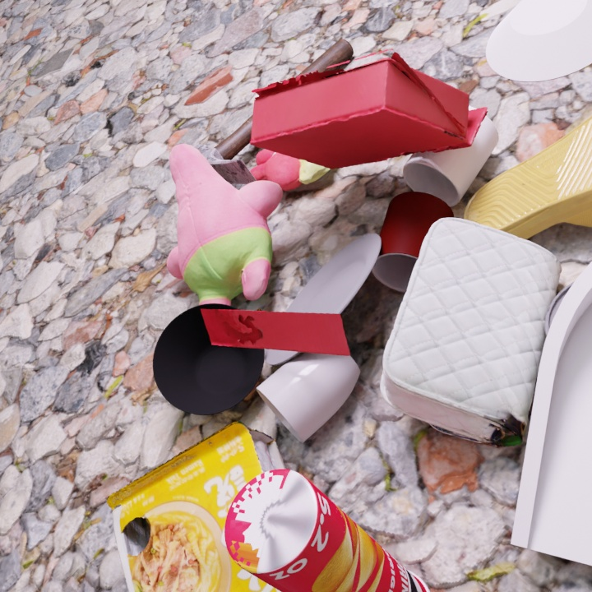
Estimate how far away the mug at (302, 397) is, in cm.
77.1
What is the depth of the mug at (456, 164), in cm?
87.1
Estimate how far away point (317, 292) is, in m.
0.794
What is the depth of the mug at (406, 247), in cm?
80.1
